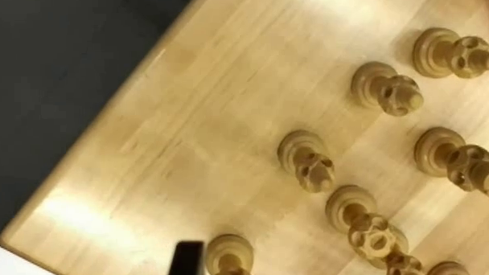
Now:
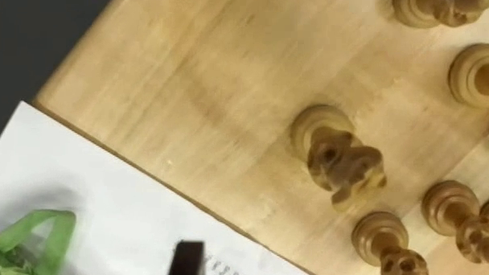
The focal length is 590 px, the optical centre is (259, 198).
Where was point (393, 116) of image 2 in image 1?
[285, 241]
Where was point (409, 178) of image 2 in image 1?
out of view
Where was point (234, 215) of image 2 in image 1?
out of view
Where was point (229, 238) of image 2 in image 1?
out of view
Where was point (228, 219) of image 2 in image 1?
out of view
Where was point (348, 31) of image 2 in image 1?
[245, 180]
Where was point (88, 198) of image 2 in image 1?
out of view
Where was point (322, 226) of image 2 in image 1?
out of view
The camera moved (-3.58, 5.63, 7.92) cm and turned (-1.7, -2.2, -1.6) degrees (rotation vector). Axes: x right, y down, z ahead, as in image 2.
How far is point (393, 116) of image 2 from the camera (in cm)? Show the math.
In image 1: (285, 241)
Lens distortion: small
With the camera's turn undone = (285, 241) rotated by (1.7, 2.2, 1.6) degrees = (307, 225)
Parallax in y = 225 - 116 = 109 px
Pixels from centre = 225 - 198 = 27 px
Depth = (focal length · move down - pixels from centre · move ahead) / parallax = (590 · 5.63 - 27 · 7.92) / 109 = (3321.7 - 213.84) / 109 = 3107.86 / 109 = 28.5 cm
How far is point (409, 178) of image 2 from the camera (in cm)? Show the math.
In image 1: out of view, so can't triangulate
Estimated depth ≈ 30.1 cm
